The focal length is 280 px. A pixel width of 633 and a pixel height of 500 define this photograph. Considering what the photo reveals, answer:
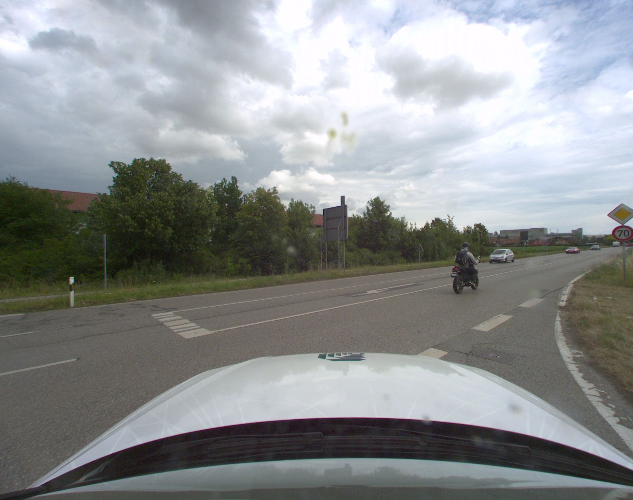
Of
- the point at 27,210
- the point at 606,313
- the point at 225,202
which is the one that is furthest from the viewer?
the point at 225,202

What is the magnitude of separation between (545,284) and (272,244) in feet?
59.4

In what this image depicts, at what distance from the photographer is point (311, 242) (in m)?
25.8

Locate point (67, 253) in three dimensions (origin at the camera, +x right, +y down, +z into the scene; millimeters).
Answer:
(-15809, 174, 19470)

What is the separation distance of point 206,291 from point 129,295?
2766 millimetres

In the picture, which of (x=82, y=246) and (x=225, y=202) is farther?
(x=225, y=202)

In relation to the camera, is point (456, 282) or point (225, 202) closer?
point (456, 282)

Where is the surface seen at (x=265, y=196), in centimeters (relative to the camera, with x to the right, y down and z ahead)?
(-426, -453, 2483)

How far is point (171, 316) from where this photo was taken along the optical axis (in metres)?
7.84

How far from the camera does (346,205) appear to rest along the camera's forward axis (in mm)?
19606

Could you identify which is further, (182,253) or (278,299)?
(182,253)

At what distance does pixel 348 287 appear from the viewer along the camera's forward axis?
12604 mm

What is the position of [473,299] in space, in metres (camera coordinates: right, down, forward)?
(4.63, 1.44, 8.06)

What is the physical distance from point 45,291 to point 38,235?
8.10 m

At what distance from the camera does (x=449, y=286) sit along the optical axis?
29.8 feet

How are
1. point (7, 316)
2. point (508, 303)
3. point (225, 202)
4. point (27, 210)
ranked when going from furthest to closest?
1. point (225, 202)
2. point (27, 210)
3. point (7, 316)
4. point (508, 303)

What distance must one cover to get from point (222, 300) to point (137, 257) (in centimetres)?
1256

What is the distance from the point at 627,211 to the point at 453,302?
8.61m

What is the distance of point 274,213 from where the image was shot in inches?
1000

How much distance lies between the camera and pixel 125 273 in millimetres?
17882

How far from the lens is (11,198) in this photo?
20.4m

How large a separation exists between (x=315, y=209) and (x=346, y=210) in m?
15.0

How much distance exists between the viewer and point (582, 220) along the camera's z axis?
10797 millimetres
